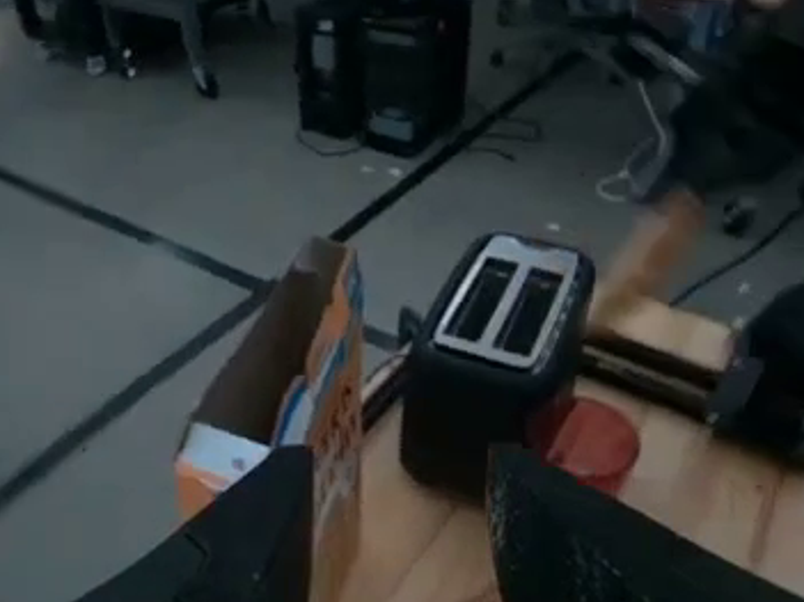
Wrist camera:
Is the box at (280, 401) to the gripper's left or to its right? -> Left
Please estimate how far the box at (280, 401) lies ahead of the gripper tips along its pointing axis. Roughly is fine. -> Roughly 10 inches
